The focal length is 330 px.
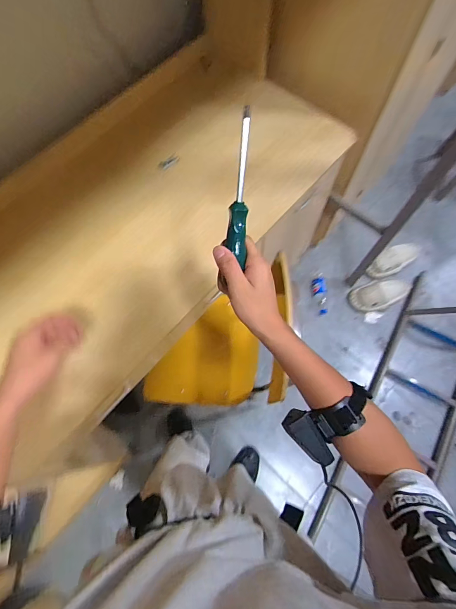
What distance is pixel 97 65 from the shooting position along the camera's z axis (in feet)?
3.137

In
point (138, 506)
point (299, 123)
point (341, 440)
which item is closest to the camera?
point (341, 440)

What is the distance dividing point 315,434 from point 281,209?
2.058ft

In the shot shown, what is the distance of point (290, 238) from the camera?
1231 mm

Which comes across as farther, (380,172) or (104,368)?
(380,172)

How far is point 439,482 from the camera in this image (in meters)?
1.219

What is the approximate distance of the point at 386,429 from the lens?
0.389 m

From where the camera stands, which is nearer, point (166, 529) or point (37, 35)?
point (166, 529)

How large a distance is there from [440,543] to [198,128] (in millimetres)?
986

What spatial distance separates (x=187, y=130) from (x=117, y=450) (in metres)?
1.165

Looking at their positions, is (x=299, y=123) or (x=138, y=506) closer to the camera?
(x=138, y=506)

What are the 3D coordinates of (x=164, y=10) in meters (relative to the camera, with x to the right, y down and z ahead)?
(-0.181, -0.829, 0.929)

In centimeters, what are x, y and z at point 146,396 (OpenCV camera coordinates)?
(-25.4, 28.7, 102.1)

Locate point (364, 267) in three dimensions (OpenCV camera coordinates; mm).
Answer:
(562, -152, 1348)

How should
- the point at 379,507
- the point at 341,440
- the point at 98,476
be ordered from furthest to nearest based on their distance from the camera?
the point at 98,476 > the point at 341,440 > the point at 379,507

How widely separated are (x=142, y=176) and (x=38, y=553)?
1270mm

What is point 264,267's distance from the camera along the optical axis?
1.258 ft

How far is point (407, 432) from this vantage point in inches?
51.70

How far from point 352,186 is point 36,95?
1174 mm

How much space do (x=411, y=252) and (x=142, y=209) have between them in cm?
125.2

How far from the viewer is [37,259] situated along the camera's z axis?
83.8 centimetres

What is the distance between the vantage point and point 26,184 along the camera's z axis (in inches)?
34.94

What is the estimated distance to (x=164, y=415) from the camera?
4.455ft
